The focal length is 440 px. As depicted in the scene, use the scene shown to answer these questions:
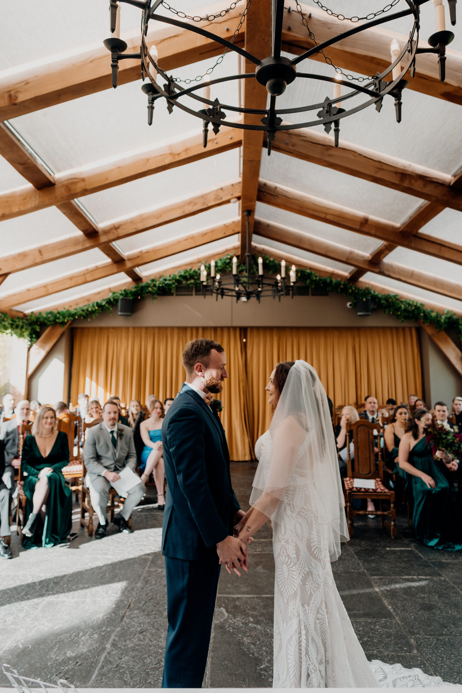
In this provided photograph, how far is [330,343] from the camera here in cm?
1015

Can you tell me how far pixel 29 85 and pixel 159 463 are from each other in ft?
14.2

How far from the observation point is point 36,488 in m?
4.39

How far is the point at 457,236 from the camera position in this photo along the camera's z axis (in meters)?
6.13

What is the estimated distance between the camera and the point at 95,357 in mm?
10195

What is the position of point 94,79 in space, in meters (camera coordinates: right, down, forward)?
(-1.01, -1.98, 3.30)

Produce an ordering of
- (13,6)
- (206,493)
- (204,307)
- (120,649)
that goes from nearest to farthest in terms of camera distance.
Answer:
(206,493), (120,649), (13,6), (204,307)

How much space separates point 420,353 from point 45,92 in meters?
9.06

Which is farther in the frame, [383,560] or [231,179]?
[231,179]

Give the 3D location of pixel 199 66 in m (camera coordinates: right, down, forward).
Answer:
(-0.29, -2.60, 4.12)

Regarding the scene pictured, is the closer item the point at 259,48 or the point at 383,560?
the point at 259,48

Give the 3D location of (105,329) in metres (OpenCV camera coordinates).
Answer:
(-2.89, -0.39, 10.22)

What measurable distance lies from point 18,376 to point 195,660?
344 inches

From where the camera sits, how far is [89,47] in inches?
131

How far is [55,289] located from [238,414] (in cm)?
458

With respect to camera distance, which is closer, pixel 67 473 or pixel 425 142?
pixel 425 142

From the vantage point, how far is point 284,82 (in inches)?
66.1

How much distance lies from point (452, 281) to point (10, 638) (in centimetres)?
791

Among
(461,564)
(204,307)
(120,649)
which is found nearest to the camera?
(120,649)

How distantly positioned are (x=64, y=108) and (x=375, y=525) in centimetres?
524

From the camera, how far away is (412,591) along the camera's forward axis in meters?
3.26

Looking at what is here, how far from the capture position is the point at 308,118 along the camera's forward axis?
4.83 meters

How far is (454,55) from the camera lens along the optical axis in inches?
128
